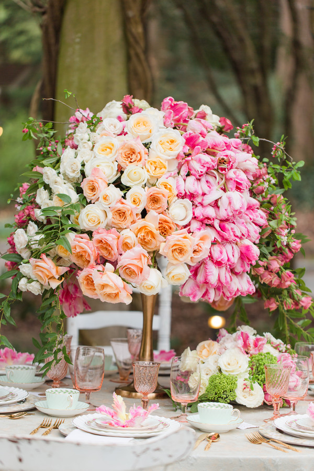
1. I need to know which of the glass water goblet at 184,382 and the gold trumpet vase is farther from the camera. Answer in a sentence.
That would be the gold trumpet vase.
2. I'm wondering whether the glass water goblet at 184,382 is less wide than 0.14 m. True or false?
true
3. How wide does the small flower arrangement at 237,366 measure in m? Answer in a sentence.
I'd say 0.30 m.
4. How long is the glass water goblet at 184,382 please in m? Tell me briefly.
Roughly 0.17 m.
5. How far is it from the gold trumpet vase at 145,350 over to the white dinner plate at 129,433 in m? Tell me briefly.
0.55 m or so.
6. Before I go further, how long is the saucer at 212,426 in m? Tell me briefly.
Best guess, 0.14 m.
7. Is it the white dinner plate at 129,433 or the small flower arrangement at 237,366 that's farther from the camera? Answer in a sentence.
The small flower arrangement is the farther one.
